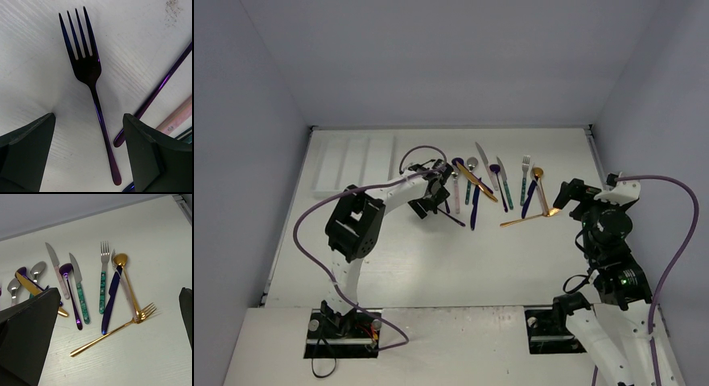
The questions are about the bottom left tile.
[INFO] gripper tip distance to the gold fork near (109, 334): 321 millimetres.
